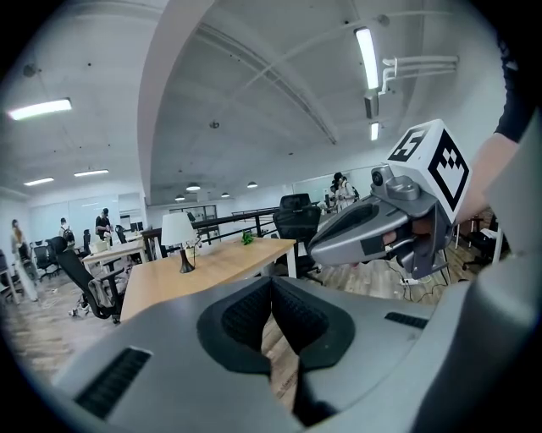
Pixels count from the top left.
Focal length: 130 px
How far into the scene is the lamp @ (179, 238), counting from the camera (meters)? 0.632m
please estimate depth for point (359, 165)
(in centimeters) 461.5cm
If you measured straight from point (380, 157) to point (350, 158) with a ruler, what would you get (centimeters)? 128.0cm
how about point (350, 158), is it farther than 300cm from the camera Yes
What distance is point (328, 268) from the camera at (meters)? 1.938m
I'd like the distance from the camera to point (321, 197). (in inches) 230.8in
